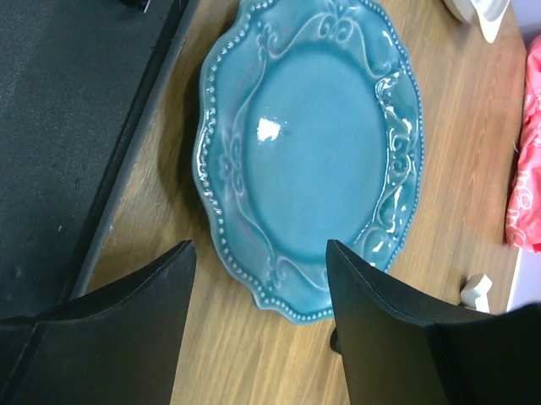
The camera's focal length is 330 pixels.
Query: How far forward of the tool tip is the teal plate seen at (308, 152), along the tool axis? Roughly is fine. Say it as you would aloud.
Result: Seven centimetres
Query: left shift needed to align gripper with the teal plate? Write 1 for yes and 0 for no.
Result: 0
